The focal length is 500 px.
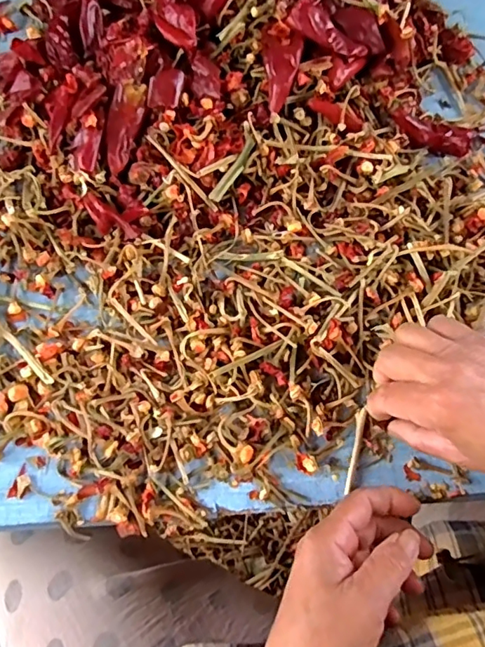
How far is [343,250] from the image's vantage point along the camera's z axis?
39.1cm

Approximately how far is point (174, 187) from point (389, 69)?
21.6 centimetres

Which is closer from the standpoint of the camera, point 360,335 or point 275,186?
point 360,335

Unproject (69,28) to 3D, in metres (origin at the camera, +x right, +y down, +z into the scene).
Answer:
(-0.152, -0.260, 0.424)

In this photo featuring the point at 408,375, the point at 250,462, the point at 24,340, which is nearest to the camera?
the point at 408,375

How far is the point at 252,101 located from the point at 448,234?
0.20 metres

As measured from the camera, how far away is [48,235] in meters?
0.41

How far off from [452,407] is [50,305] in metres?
0.30

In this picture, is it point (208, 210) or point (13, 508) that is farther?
point (208, 210)

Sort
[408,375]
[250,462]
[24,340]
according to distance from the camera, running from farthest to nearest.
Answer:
1. [24,340]
2. [250,462]
3. [408,375]

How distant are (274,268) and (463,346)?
15.1 cm

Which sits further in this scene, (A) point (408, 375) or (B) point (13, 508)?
(B) point (13, 508)

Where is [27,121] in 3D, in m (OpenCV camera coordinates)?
(-0.178, -0.167, 0.405)

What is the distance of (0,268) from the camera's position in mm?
410

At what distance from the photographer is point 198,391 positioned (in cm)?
36.2

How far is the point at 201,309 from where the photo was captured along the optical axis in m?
0.38

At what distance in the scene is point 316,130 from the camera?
16.57 inches

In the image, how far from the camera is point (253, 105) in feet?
1.37

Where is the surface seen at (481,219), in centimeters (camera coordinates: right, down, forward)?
(18.9, -8.3, 38.7)

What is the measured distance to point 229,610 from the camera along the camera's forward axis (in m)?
0.41

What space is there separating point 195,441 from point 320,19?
35.1cm

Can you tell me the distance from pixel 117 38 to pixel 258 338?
0.28 metres

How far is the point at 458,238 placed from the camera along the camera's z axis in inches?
15.36
